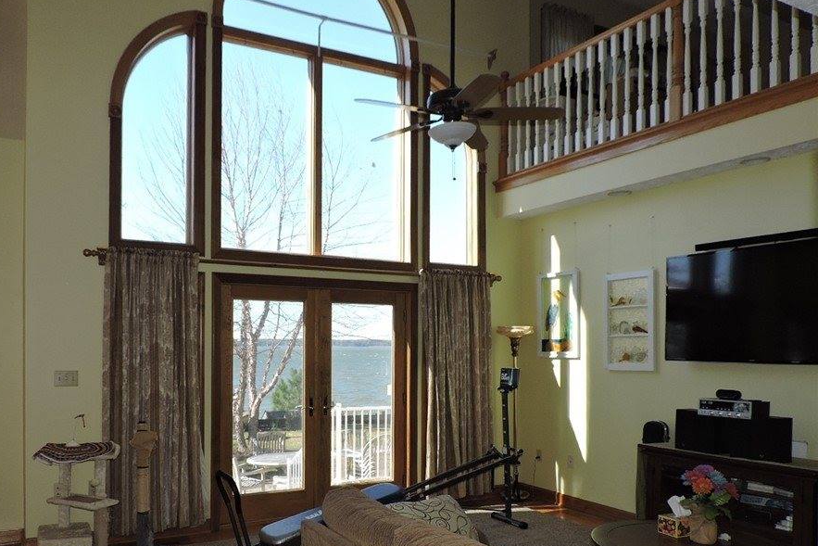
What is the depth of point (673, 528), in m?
3.582
